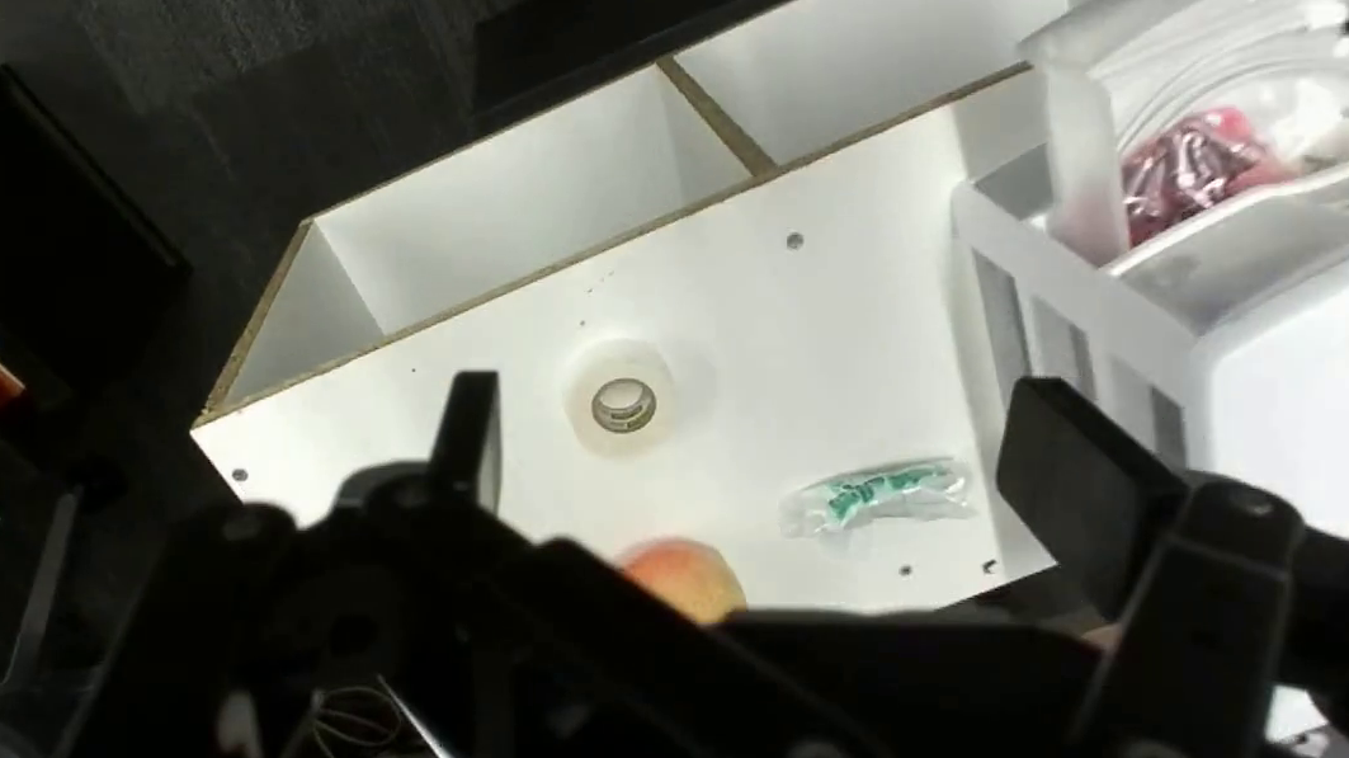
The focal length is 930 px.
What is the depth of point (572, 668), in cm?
8.1
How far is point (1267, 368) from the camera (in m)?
0.277
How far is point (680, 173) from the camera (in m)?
0.711
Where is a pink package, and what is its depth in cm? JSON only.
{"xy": [1202, 161], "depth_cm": 34.5}
